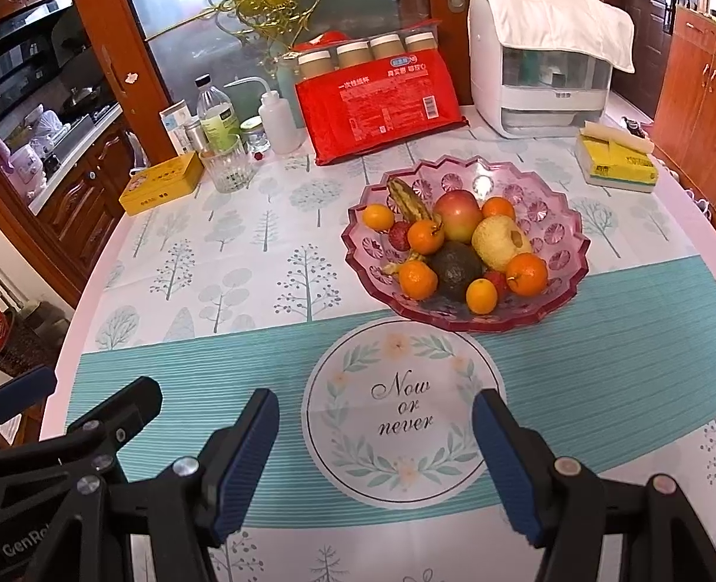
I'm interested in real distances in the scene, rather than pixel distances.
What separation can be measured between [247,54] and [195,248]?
1.474 ft

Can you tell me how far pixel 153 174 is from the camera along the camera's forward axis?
66.4cm

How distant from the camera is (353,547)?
0.261m

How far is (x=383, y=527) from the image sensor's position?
269 mm

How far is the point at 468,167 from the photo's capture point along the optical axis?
1.493 feet

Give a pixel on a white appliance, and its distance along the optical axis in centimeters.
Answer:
(543, 63), 46.1 centimeters

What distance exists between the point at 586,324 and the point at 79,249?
1.728 meters

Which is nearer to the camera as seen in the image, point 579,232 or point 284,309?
point 579,232

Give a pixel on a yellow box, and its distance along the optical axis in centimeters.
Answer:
[619, 162], 43.7 centimeters

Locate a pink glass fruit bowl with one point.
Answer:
(562,224)

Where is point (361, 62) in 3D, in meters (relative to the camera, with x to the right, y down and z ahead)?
(0.001, -0.388, 0.524)

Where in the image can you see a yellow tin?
[162,183]

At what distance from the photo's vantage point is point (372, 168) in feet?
1.925

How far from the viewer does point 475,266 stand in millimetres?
364

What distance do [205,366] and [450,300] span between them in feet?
0.979

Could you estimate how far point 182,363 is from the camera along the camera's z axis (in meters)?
0.414

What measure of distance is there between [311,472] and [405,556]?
12.0cm

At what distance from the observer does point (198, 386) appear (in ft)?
1.279

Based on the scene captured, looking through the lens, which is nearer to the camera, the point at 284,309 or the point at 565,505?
the point at 565,505

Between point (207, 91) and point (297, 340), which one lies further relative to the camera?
point (207, 91)

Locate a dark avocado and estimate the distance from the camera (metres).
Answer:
(454, 268), 0.362 metres

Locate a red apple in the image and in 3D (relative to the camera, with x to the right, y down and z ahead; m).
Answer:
(458, 215), at (0.117, -0.088, 0.403)

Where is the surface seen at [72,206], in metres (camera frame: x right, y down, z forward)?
(-1.253, -0.375, 1.177)
